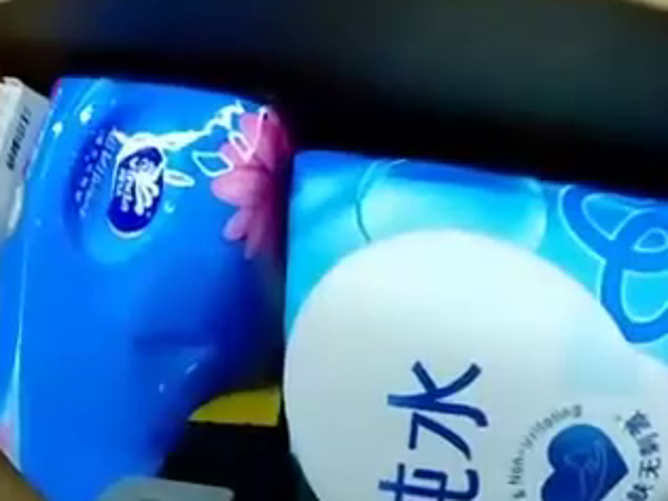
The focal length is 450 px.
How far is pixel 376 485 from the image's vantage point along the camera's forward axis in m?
0.071

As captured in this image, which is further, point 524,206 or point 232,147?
point 232,147

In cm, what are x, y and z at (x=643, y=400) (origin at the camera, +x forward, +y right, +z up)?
(5.9, 4.9, -2.7)

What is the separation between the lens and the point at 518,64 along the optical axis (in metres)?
0.062

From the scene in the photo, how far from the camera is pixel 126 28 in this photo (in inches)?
3.52

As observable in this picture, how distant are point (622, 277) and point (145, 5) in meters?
0.105

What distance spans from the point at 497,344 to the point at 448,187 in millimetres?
28

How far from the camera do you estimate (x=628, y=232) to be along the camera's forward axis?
64 millimetres

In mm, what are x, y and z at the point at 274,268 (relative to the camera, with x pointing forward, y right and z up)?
(97, -13, -4)

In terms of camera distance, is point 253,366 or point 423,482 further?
point 253,366

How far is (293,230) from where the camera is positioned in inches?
3.44

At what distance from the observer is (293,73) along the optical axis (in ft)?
0.292

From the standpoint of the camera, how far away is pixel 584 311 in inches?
2.50

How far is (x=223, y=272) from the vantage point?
0.092 metres

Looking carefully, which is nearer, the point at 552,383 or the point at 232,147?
the point at 552,383

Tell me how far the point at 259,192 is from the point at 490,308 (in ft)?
0.171

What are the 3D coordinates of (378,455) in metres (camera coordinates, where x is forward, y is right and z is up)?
(0.071, 0.006, -0.035)

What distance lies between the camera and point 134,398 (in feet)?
0.295

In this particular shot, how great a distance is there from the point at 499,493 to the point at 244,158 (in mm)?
80

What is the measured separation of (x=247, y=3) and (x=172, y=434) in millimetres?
85
